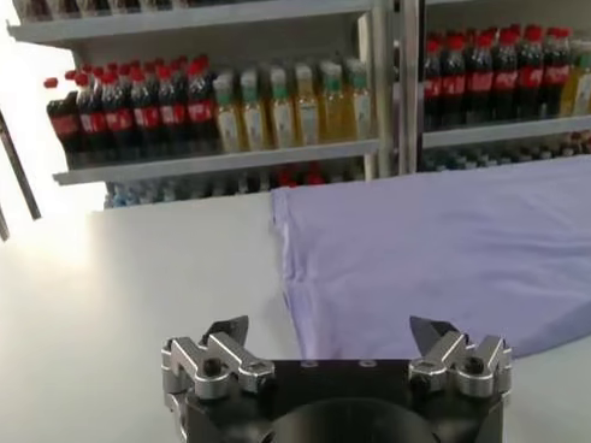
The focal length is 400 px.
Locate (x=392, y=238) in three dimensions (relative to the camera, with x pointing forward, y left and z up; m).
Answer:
(0.424, -0.105, -0.019)

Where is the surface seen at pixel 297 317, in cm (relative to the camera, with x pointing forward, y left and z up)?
(32.1, -0.2, -7.7)

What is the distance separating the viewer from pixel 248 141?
1.095 m

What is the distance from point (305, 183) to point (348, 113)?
24.2 centimetres

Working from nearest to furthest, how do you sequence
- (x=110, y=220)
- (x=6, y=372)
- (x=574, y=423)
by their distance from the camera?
1. (x=574, y=423)
2. (x=6, y=372)
3. (x=110, y=220)

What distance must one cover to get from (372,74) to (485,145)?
54.6 centimetres

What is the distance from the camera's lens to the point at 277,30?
129.4 cm

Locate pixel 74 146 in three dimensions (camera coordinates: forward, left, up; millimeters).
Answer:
(1077, 593, 201)

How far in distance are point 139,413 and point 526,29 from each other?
1.365m

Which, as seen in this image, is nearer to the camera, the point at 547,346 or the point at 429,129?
the point at 547,346

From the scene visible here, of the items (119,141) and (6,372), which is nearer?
(6,372)

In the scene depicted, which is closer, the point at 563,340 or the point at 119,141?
the point at 563,340

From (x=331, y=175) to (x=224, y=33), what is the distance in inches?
22.43

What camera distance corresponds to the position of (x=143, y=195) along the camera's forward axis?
1263mm

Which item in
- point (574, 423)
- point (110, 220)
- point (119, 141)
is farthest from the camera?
point (119, 141)

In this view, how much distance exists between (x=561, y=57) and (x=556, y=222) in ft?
2.857

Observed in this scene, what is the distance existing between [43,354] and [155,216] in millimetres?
259

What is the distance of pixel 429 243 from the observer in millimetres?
406

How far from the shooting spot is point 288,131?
1.079 m

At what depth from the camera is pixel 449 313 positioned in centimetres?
30.5

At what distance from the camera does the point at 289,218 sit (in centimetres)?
49.1

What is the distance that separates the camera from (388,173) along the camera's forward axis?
1072 millimetres

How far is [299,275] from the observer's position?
0.378m
